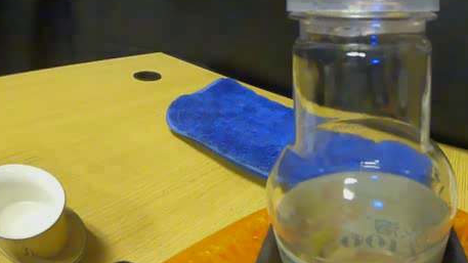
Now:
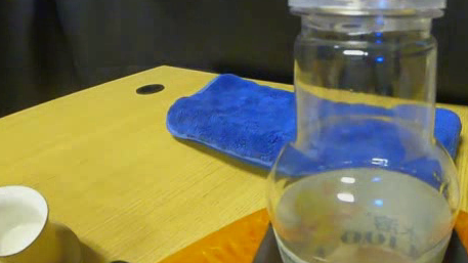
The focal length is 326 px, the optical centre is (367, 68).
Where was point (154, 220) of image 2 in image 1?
[153, 211]
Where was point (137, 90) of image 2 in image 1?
[134, 75]
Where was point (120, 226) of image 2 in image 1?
[120, 212]
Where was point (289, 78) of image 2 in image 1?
[287, 87]
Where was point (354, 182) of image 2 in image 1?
moved
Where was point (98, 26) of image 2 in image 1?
[105, 2]
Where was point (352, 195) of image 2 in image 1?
moved
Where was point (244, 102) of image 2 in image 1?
[242, 110]
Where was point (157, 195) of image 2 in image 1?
[156, 188]
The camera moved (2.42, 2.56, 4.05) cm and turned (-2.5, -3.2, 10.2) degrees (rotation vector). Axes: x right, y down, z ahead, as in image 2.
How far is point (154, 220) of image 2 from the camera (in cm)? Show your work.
Same point in image 1: (153, 211)
Lens distortion: too large to triangulate
Depth ≈ 20.1 cm
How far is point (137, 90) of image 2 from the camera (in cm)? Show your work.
Same point in image 1: (134, 75)
Lens distortion: too large to triangulate
Depth ≈ 53.3 cm
